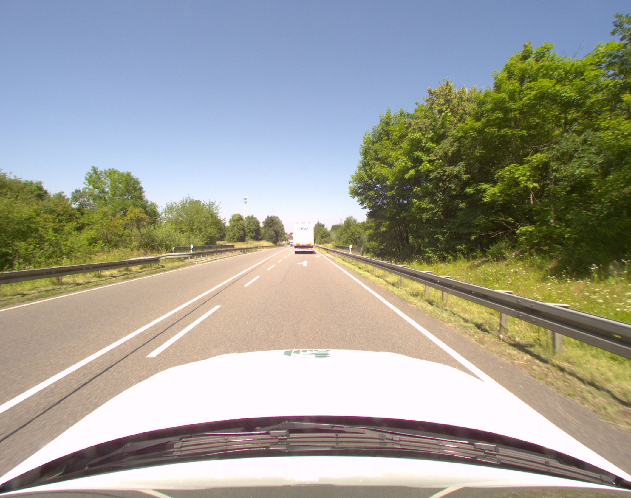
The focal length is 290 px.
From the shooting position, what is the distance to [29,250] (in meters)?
12.2

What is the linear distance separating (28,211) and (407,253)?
2206 cm

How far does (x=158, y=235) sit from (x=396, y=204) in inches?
743

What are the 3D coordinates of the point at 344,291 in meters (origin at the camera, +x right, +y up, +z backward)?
(0.86, -1.26, -8.77)

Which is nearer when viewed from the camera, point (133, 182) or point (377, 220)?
point (377, 220)

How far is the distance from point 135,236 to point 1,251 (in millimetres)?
9913

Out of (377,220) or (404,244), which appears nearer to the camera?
(404,244)

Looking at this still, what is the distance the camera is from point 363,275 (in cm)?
1266

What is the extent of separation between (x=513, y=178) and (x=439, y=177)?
353 cm

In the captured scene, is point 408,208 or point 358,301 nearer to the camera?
point 358,301

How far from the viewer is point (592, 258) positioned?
839 centimetres

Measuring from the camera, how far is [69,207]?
25.4m

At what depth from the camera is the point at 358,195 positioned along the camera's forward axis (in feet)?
82.6

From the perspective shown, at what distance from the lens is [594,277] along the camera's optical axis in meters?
7.84

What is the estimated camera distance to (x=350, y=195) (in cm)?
2555

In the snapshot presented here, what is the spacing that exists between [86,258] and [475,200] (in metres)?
19.1

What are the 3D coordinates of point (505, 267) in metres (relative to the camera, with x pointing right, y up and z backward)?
(6.95, -0.66, -11.00)

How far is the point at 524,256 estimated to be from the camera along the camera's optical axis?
1074 cm

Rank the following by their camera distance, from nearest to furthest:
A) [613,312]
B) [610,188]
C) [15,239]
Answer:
[613,312], [610,188], [15,239]

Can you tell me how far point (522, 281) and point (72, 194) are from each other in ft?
266

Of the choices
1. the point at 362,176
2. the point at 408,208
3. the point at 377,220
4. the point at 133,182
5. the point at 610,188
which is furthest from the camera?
the point at 133,182

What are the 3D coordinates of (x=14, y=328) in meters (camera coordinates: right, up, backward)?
(-5.49, -1.42, -5.07)

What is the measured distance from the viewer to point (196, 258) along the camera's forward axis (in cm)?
2303
